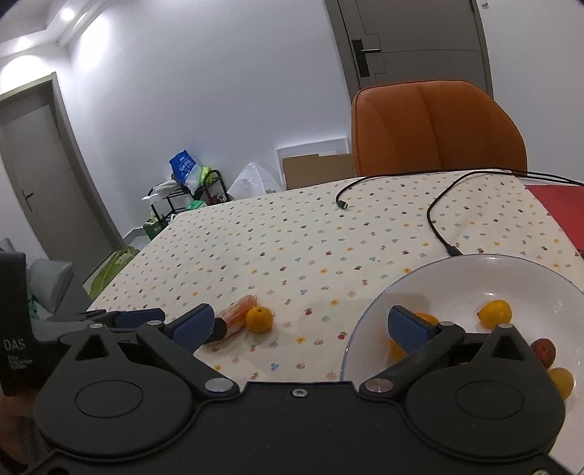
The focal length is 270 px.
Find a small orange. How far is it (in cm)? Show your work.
Pixel: (258, 319)
Edges: (245, 319), (273, 319)
Apparent size = 273 - 245 = 28 px
True size ~ 2.5 cm
Depth = focal length * true size / apparent size = 270 * 2.5 / 28 = 24.1 cm
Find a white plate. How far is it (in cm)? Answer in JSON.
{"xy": [453, 287], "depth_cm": 19.6}
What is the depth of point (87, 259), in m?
2.054
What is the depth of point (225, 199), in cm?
195.1
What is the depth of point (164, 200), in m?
1.951
